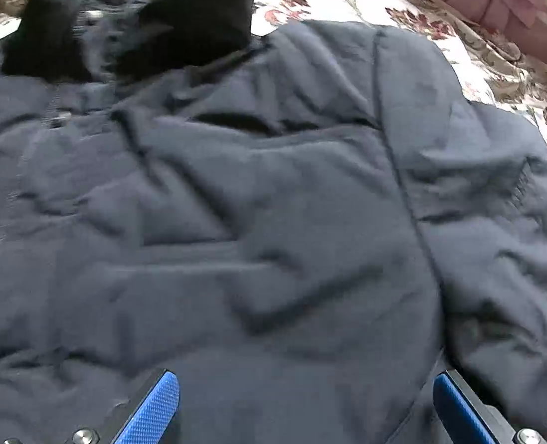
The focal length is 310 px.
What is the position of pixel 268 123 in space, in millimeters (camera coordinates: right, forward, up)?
(-4, 169, 56)

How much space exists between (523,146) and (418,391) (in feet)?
0.529

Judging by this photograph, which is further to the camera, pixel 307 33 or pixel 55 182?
pixel 307 33

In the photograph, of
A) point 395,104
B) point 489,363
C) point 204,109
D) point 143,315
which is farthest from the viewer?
point 204,109

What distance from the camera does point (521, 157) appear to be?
0.139 meters

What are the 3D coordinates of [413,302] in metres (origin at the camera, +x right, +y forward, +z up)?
(0.056, 0.112, -0.031)

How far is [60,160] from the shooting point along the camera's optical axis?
16.9 centimetres

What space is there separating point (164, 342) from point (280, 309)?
55mm

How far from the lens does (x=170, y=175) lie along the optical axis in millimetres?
164

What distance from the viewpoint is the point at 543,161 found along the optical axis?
0.139m

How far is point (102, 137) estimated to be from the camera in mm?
184

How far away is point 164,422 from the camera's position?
8.7 cm

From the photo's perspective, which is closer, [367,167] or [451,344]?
[451,344]

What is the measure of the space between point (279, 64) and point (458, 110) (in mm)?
118

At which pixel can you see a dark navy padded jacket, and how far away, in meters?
[222, 236], 0.143 meters

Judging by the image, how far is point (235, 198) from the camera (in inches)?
5.92

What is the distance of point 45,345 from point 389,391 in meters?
0.172

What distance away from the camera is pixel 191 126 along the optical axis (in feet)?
0.589
